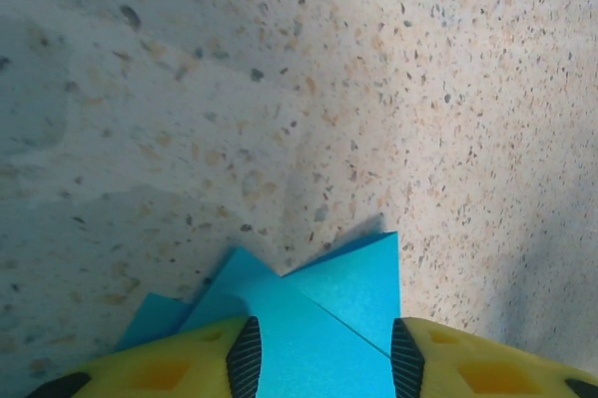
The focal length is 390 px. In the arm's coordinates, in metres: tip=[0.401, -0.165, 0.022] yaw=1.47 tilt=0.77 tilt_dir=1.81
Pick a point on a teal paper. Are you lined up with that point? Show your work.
Teal paper: pixel (324, 381)
Where the gripper would land if lowered straight down: (291, 312)
Gap right in the picture ≈ 0.012 m
Gap up in the picture ≈ -0.029 m
Picture right, in the arm's axes = (cos(yaw), sin(yaw)) = (cos(1.47), sin(1.47)) = (0.101, 0.995)
Picture up, in the arm's axes = (-sin(yaw), cos(yaw)) = (-0.995, 0.101)
Move = gap right · picture right + gap up · picture up = 0.012 · (0.101, 0.995) + (-0.029) · (-0.995, 0.101) = (0.030, 0.009) m
Target = tip + move = (0.401, -0.165) + (0.030, 0.009) = (0.431, -0.156) m
Length of the move = √(0.030² + 0.009²) = 0.031 m
Lined up (within 0.02 m)? 0.031 ≥ 0.02, so no
